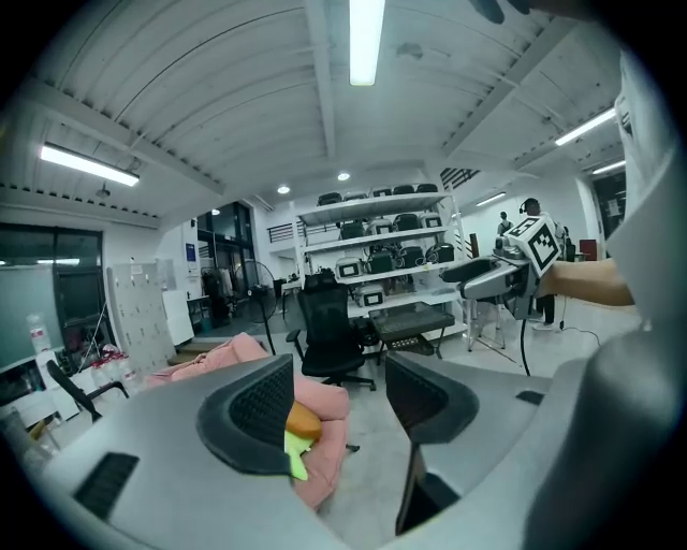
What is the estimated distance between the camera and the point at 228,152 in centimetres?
152.2

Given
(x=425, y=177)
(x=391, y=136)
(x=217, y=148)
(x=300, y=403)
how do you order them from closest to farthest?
(x=300, y=403) < (x=217, y=148) < (x=391, y=136) < (x=425, y=177)

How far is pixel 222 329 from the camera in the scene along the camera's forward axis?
10.004ft

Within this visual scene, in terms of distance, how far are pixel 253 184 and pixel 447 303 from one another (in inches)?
141.25

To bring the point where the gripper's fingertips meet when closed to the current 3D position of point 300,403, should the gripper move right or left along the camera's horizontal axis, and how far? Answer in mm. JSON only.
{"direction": "left", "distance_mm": 207}

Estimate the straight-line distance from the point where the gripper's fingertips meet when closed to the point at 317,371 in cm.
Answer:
119.6

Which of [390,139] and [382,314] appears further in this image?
[390,139]

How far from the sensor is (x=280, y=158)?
1.958 metres

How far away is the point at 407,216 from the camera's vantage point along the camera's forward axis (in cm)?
183.4

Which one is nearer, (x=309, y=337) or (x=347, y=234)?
(x=309, y=337)

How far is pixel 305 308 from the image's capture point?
61.85 inches

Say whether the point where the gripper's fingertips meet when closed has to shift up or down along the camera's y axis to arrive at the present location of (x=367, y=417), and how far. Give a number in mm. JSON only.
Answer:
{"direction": "down", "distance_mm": 1033}

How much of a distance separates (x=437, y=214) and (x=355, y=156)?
144.6 cm

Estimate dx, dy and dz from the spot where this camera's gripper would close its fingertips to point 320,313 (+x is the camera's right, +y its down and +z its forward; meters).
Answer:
(-0.206, 0.311, 1.455)

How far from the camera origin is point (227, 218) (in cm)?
533.8

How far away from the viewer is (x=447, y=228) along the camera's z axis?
5.359ft

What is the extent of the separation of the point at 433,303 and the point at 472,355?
29.40 inches

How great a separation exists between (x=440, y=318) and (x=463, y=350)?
913mm

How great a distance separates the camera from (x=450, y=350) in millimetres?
1586

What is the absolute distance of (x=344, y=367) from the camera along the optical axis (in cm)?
109.8

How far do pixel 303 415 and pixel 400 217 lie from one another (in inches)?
80.82

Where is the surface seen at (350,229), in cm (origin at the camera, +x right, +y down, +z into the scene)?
(11.9, -56.1, 187.5)

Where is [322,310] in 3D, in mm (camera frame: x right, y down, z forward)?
(-177, 343, 1570)

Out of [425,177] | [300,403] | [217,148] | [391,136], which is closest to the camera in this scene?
[300,403]

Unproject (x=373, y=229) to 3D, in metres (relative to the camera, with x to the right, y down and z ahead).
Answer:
(0.397, -0.576, 1.907)

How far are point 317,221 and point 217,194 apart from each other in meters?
1.797

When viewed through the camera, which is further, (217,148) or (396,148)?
(396,148)
